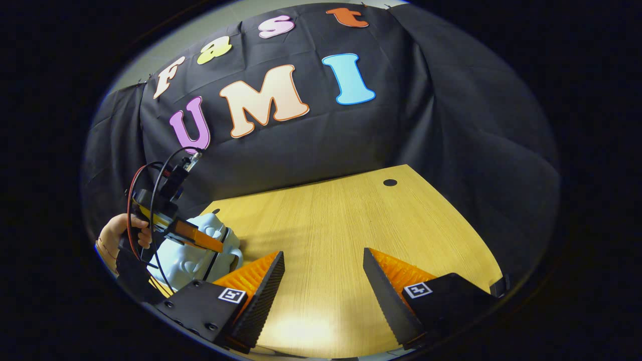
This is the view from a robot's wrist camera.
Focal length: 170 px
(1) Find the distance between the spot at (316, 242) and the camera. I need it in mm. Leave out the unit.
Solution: 423
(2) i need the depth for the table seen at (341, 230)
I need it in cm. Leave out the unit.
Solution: 44.4
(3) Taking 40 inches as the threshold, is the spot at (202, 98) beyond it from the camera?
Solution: no
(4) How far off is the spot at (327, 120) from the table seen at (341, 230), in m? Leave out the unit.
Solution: 0.486
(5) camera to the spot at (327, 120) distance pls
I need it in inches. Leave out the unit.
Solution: 24.0
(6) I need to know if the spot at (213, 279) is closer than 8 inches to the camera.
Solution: no
